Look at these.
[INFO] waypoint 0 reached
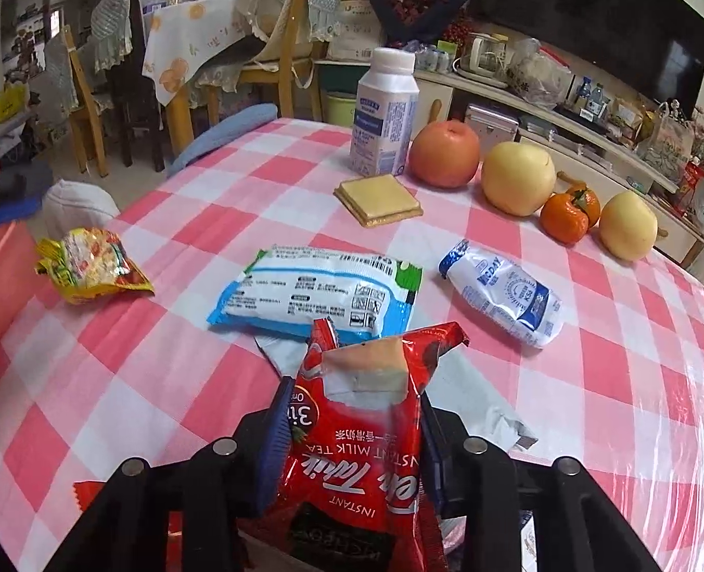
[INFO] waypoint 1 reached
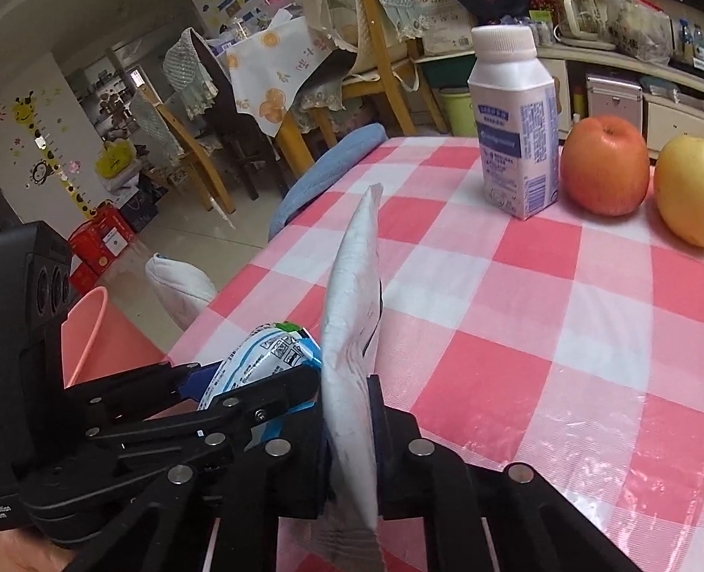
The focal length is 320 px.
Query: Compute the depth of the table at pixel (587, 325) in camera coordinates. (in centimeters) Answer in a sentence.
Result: In camera coordinates, the table at pixel (587, 325) has a depth of 13.6 cm.
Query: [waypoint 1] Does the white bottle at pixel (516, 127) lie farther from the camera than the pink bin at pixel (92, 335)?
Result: no
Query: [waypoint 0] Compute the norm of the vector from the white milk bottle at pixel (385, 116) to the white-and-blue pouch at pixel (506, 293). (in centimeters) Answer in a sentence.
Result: The 3D distance between the white milk bottle at pixel (385, 116) and the white-and-blue pouch at pixel (506, 293) comes to 18.9 cm.
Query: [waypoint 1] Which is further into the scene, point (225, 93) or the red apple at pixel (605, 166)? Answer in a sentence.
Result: Of point (225, 93) and the red apple at pixel (605, 166), the more remote from the camera is point (225, 93).
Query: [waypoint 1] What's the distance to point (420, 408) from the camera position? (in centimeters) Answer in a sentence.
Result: The z-distance from the camera to point (420, 408) is 14.4 cm.
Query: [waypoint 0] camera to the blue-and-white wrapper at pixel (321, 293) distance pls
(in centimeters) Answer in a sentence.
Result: The range from the camera to the blue-and-white wrapper at pixel (321, 293) is 16.2 cm.
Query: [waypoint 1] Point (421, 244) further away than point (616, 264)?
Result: yes
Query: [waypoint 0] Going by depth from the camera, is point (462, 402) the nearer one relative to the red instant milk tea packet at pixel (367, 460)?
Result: no
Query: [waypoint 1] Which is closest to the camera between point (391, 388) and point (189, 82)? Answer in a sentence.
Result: The nearer to the camera, of point (391, 388) and point (189, 82), is point (391, 388).
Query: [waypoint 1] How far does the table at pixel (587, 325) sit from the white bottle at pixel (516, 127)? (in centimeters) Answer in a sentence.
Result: Measured point to point, the white bottle at pixel (516, 127) and the table at pixel (587, 325) are 12.1 cm apart.
